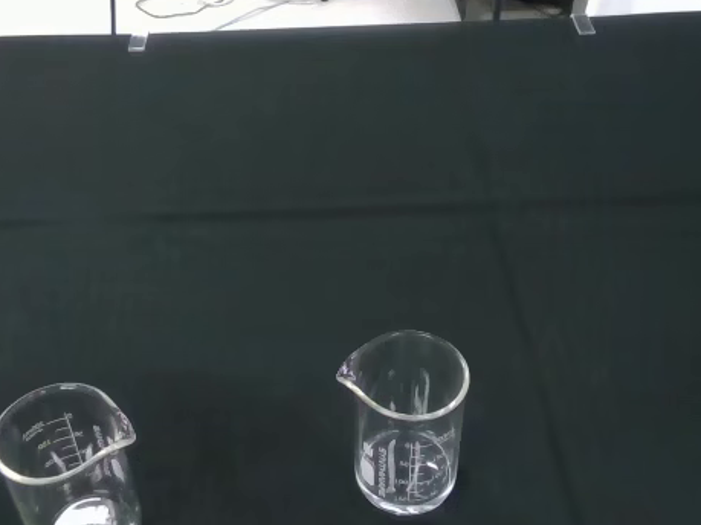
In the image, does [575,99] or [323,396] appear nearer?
[323,396]

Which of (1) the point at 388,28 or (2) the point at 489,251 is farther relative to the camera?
(1) the point at 388,28

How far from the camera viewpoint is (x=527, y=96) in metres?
0.942

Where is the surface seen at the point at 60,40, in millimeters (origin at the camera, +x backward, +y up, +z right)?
(-1038, 248, -323)

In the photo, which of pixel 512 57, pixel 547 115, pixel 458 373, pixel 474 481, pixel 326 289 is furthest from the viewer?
pixel 512 57

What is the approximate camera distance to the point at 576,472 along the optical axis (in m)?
0.599

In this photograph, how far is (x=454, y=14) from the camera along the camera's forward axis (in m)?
2.795

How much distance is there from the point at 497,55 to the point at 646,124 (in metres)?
0.188

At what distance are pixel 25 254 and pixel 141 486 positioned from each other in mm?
263

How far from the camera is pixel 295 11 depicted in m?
2.819

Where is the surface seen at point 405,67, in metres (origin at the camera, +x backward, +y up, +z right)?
(-0.989, 0.207, 0.058)

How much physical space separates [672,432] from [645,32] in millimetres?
566

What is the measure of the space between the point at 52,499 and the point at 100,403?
57 mm

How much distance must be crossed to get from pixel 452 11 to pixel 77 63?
1.986m

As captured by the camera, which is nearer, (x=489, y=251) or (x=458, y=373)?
(x=458, y=373)

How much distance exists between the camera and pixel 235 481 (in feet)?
1.956

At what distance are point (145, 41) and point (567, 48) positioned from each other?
0.463 meters

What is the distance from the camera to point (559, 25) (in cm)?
105.6

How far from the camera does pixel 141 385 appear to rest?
0.657 m

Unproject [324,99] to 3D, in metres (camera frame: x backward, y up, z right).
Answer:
(-0.940, 0.165, -0.026)

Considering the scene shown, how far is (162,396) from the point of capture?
2.133 feet

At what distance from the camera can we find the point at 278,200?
81.5 centimetres

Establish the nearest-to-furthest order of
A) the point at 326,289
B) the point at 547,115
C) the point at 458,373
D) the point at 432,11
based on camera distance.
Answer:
1. the point at 458,373
2. the point at 326,289
3. the point at 547,115
4. the point at 432,11
